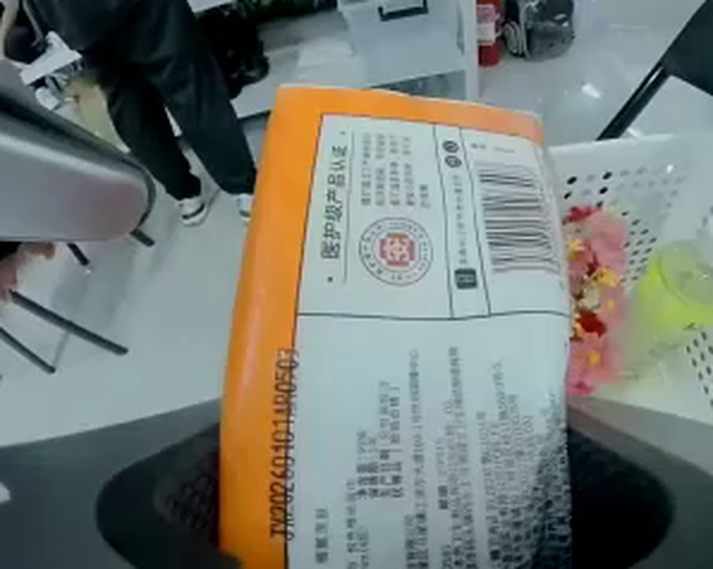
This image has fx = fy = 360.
[request] Answer this for the image: the spot at pixel 360,20 closer to the camera than the spot at pixel 518,206? (yes/no)
[reply] No.
[request] Need the farther of the spot at pixel 209,147 and the spot at pixel 173,84 from the camera.
[reply] The spot at pixel 209,147.
[request] From the camera's point of view, is the spot at pixel 223,154 more than 2000 millimetres away? (yes/no)
[reply] No.
[request] The spot at pixel 362,218: less than 40 millimetres from camera? (yes/no)
[reply] No.
[request] Estimate the real-world distance between the spot at pixel 173,84 and the spot at pixel 518,206. Roughly is fine.
[reply] About 972 millimetres.
